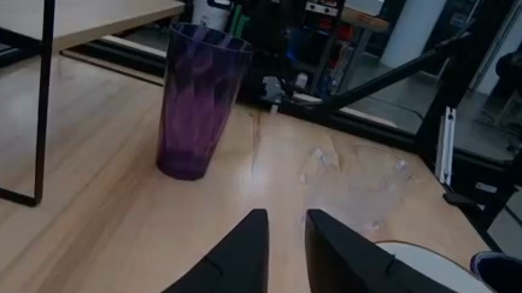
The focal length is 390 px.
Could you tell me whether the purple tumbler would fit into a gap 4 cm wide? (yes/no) no
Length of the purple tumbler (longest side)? 16.9 cm
